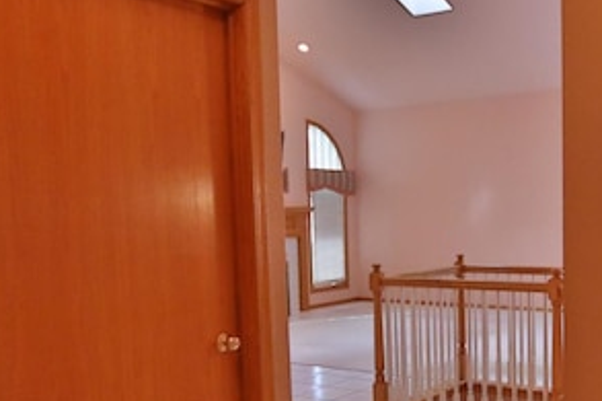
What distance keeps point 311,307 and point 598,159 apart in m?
9.29

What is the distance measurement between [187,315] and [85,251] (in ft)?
1.31

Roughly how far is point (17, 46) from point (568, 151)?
4.82 ft

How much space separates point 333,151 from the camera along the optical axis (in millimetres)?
11668

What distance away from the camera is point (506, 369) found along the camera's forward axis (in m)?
4.56

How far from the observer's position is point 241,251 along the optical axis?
251 centimetres

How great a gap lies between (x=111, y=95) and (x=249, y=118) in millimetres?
440

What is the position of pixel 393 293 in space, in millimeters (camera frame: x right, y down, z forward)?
(627, 626, 4783)

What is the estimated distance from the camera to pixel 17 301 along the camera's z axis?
202cm

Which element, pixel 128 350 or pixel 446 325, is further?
pixel 446 325

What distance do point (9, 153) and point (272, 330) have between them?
968mm

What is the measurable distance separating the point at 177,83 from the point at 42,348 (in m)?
0.91

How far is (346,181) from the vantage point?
11763mm

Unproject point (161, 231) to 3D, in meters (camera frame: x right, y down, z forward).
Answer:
(-0.42, 0.10, 2.35)

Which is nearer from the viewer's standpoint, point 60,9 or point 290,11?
point 60,9

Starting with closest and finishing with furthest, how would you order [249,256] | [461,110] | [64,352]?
1. [64,352]
2. [249,256]
3. [461,110]

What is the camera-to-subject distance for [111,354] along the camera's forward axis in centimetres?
221

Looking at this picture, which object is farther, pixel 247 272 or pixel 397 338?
pixel 397 338

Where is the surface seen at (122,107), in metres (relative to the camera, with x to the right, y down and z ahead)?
(-0.51, -0.26, 2.29)

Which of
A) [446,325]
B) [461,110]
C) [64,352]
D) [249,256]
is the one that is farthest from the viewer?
[461,110]

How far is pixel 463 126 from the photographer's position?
34.6 ft

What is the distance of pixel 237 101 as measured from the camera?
8.26 feet

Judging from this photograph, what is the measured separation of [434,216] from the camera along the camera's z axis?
429 inches
